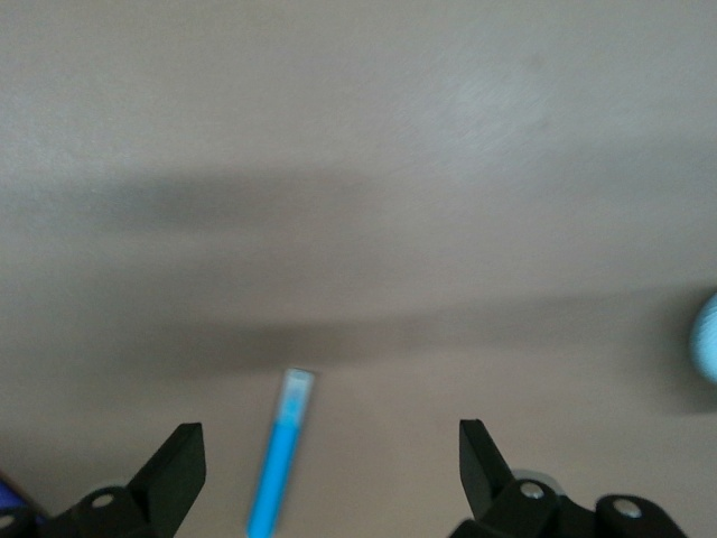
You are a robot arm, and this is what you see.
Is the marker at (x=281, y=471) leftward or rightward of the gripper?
left
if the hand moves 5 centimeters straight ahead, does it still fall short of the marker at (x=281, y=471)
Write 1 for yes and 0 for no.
1
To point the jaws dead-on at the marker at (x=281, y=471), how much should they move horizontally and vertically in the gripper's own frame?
3.9 centimeters to the left, 8.2 centimeters down
